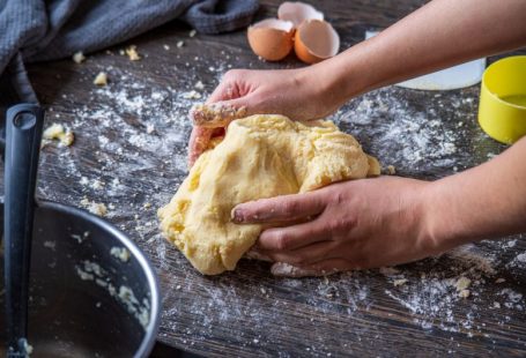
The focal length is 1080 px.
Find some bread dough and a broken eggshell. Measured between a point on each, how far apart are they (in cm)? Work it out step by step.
Bread dough: pixel (251, 179), depth: about 90.5 cm
Broken eggshell: pixel (271, 38), depth: about 112.0 cm
Offset in the image plane: about 14.7 cm
Depth offset = 112.0 - 90.5 = 21.5 cm
Distance = sqrt(offset in the image plane^2 + depth offset^2) = sqrt(14.7^2 + 21.5^2) = 26.0 cm
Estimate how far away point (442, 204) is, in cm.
85.6
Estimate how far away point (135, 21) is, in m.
1.16
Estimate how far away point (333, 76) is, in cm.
96.6
